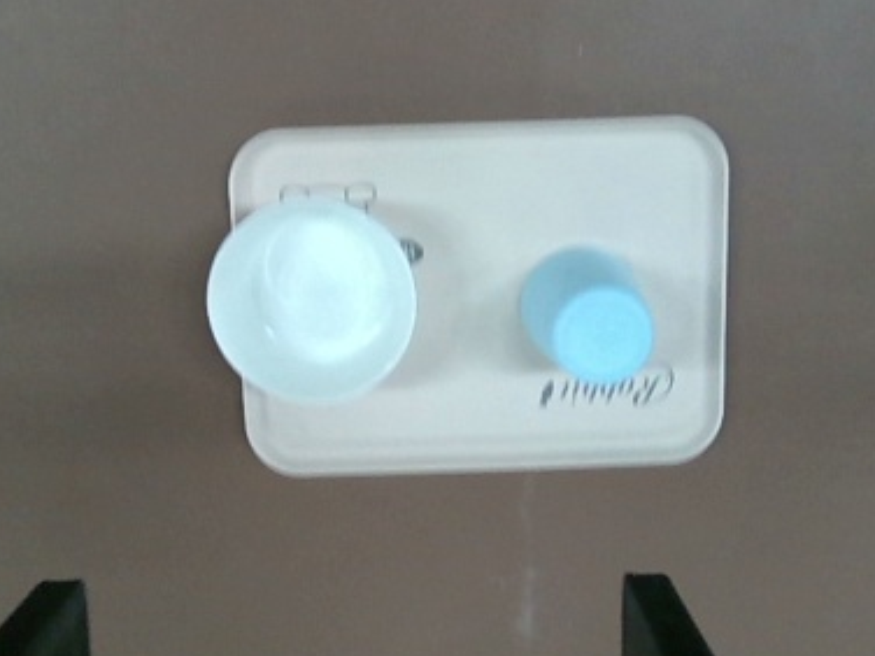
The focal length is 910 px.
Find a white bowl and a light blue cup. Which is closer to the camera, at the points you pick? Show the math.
White bowl: pixel (308, 277), depth: about 55.4 cm
Light blue cup: pixel (582, 305), depth: about 47.8 cm
Comparison: 47.8 < 55.4
Answer: light blue cup
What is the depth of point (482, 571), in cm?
60.2
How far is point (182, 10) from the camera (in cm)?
54.5
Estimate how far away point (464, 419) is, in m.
0.585
